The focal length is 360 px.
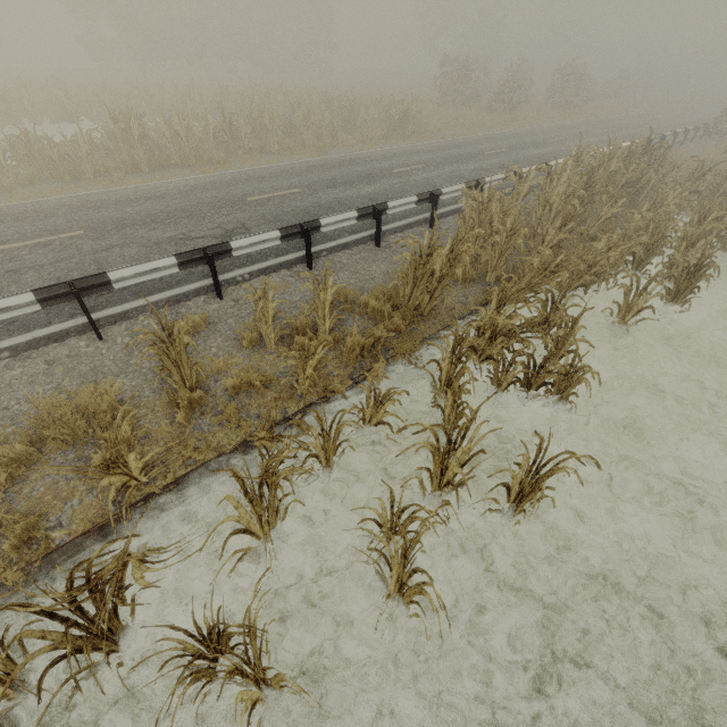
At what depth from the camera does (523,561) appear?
427cm

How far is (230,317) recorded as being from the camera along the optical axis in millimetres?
6445

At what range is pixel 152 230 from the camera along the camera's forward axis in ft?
28.0

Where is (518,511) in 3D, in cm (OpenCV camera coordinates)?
(172, 165, 404)

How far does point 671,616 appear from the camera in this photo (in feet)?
12.8

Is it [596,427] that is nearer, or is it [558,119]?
[596,427]

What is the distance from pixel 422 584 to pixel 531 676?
1.78 metres

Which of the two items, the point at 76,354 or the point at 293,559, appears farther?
the point at 76,354

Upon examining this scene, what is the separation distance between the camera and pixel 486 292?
7441 mm

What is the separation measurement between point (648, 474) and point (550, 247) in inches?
190

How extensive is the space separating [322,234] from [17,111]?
79.2 ft

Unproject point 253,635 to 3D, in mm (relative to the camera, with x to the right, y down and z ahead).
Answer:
(-799, 1984, 2650)

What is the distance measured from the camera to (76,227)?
8.47 meters

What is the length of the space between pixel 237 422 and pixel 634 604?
4.99m

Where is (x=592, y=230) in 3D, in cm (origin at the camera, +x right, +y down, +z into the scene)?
(615, -359, 977)

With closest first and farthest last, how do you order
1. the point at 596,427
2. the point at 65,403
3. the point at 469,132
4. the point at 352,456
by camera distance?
the point at 65,403 → the point at 352,456 → the point at 596,427 → the point at 469,132

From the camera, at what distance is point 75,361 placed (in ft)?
17.8

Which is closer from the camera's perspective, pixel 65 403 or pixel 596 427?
pixel 65 403

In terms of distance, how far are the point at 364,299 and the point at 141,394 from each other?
381 cm

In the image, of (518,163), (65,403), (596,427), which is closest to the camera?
(65,403)

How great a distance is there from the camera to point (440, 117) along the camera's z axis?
2480 cm
